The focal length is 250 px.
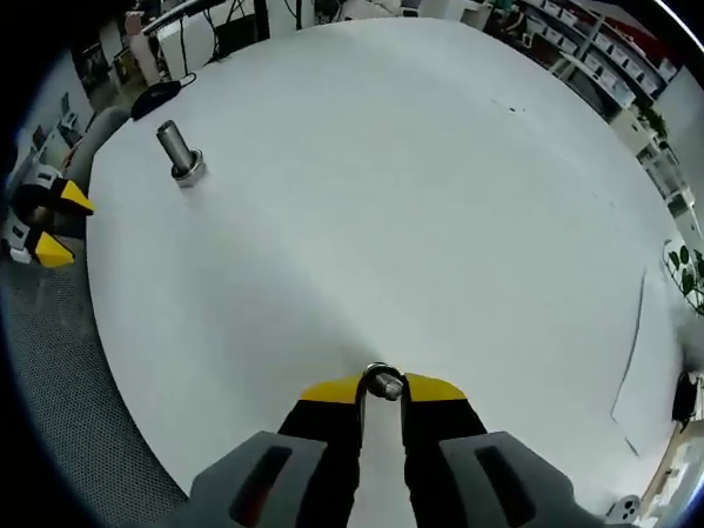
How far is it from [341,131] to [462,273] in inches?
6.85

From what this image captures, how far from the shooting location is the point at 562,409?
0.127m

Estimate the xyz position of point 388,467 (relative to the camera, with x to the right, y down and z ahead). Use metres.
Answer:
(0.020, 0.132, 0.120)

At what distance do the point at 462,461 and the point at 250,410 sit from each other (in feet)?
0.451

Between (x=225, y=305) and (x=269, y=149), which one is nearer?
(x=225, y=305)

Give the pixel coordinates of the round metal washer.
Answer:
[384, 383]

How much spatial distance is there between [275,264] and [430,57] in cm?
44.8

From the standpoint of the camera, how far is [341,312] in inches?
6.24

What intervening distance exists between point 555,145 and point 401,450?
425mm

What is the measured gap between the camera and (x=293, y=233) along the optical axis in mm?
179

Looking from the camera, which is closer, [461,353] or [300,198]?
[461,353]

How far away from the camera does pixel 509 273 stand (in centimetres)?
17.1

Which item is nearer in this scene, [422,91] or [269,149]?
[269,149]

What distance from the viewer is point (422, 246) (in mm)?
177

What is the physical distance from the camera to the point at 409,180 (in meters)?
0.199

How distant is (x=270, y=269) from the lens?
0.168 m

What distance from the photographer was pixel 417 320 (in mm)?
157

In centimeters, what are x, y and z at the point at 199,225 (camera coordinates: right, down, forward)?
(-13.0, -3.3, 18.0)
